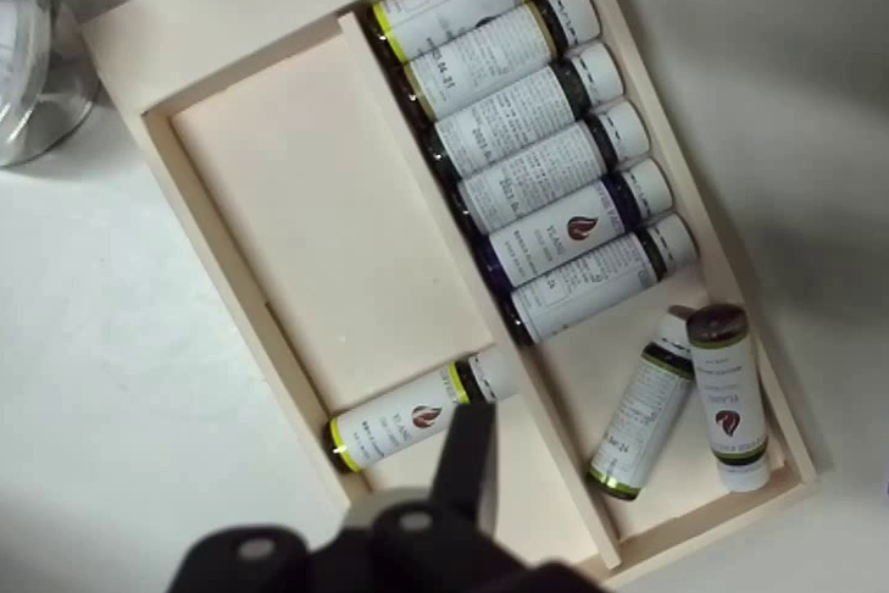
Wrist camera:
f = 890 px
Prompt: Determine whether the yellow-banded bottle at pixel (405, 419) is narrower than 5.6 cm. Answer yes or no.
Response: Yes

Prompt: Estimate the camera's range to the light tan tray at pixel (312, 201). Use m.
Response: 0.36

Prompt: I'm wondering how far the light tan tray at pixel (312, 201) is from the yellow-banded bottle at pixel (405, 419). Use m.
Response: 0.10

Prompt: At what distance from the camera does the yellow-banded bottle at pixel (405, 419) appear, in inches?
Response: 14

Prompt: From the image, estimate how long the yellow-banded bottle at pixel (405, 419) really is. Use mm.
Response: 74

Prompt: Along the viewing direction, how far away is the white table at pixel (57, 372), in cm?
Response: 37

